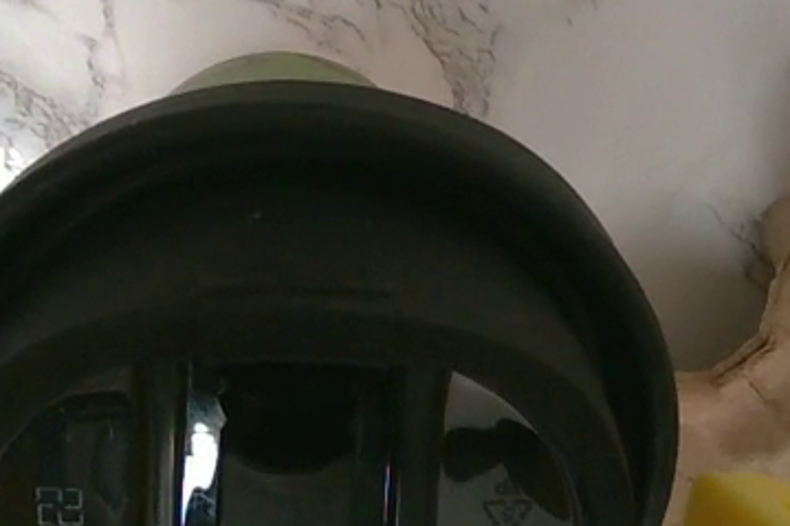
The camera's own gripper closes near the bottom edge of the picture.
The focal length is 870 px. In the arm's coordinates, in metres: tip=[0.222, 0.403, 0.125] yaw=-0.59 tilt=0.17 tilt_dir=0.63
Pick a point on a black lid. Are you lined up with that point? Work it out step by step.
Black lid: pixel (278, 390)
Spot straight below the gripper: (315, 511)
Offset right in the picture: about -0.004 m
Offset up in the picture: about 0.021 m
Picture right, in the arm's axes = (cos(yaw), sin(yaw)) = (cos(-0.59), sin(-0.59)) = (0.831, -0.556)
Picture up, in the arm's axes = (-sin(yaw), cos(yaw)) = (0.556, 0.831)
Move = offset right * picture right + offset up * picture up = -0.004 * (0.831, -0.556) + 0.021 * (0.556, 0.831) = (0.008, 0.020) m
Goal = tip + move = (0.222, 0.403) + (0.008, 0.020) = (0.230, 0.423) m
Length of the move = sqrt(0.008^2 + 0.020^2) = 0.022 m
Lined up (within 0.02 m)? 0.022 >= 0.02, so no
